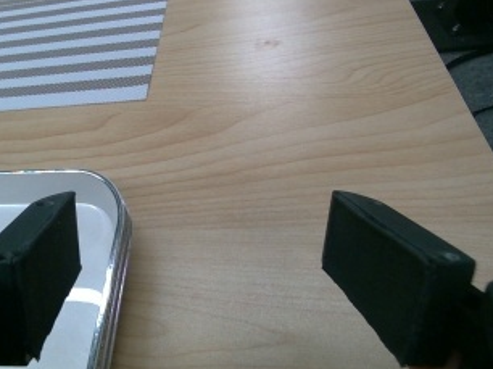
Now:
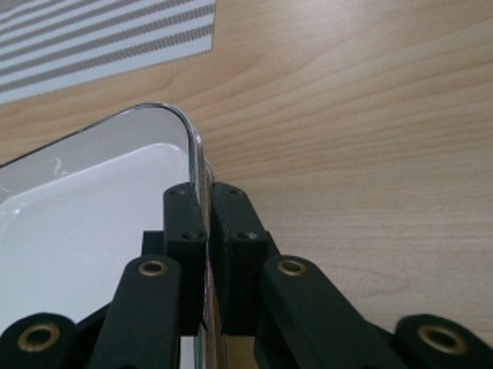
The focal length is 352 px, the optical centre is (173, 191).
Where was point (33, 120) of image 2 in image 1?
out of view
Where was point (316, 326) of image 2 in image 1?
on the gripper
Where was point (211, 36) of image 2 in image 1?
[148, 86]
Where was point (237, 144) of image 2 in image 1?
[158, 193]
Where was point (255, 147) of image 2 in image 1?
[173, 199]
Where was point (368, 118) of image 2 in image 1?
[271, 185]
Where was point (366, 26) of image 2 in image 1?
[279, 103]
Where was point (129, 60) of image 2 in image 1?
[67, 95]
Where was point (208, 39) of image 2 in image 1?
[144, 88]
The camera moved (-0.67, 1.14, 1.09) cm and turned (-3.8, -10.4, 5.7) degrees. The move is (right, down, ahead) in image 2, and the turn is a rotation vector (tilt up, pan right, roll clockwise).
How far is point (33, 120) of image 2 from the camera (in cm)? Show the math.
Same point in image 1: out of view, so can't triangulate
Depth by eye ≈ 25.5 cm
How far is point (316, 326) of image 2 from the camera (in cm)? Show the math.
Same point in image 1: it moves with the camera, so can't triangulate
Depth by eye ≈ 5.5 cm
